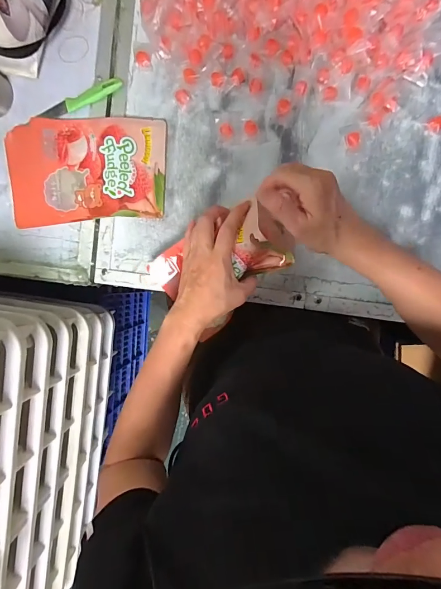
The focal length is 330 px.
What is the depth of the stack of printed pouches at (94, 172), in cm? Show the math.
Endpoints: (8, 172), (165, 172)
Real span ≈ 26.3 cm
Span in pixels = 165 - 8 = 157 px
Depth = focal length * real span / span in pixels = 330 * 26.3 / 157 = 55.3 cm
